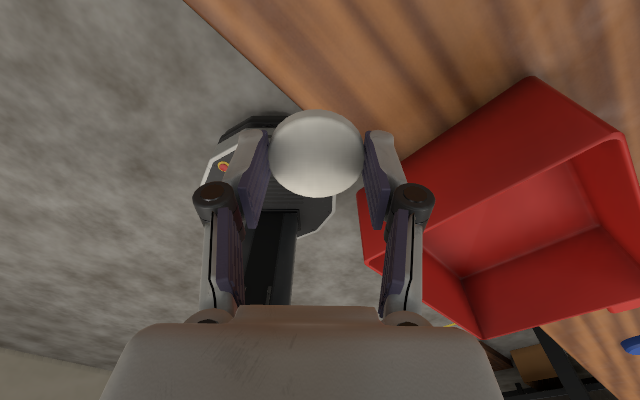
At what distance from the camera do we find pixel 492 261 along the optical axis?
506mm

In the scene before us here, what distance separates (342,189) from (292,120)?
0.05 m

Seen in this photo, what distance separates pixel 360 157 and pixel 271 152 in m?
0.04

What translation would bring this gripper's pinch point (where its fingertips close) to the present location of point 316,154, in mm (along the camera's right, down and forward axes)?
(0, -6, 0)

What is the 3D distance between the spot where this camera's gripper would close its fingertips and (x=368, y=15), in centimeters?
19.8

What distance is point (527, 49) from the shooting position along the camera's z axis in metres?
0.27

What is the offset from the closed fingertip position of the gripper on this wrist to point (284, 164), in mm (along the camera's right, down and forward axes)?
(-16, -1, 5)

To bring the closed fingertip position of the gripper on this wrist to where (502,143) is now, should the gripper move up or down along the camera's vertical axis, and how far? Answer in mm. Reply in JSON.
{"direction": "up", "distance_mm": 37}

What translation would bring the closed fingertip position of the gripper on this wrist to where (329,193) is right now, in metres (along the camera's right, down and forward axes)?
(0.007, 0.013, 0.020)

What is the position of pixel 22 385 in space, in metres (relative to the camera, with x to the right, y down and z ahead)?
(-3.281, 2.046, 3.075)

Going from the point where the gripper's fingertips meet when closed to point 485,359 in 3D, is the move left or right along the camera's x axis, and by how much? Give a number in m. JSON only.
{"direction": "right", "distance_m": 0.033}

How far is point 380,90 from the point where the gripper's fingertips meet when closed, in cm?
20.6

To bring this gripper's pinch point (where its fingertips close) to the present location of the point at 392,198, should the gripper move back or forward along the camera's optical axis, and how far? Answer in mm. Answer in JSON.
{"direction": "back", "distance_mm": 31}

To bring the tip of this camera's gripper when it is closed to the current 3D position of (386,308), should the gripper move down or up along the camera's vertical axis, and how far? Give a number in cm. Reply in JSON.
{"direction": "down", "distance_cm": 4.8}

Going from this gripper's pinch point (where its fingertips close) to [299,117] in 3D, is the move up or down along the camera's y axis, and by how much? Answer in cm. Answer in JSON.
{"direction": "up", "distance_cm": 2.1}

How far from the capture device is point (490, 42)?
0.27m

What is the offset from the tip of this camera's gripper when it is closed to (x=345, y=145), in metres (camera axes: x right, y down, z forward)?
(0.014, -0.009, -0.003)

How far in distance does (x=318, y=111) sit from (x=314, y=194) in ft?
0.15

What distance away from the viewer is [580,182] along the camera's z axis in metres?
0.37

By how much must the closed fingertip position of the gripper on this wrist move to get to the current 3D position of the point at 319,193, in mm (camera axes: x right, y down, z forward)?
(2, 13, 19)
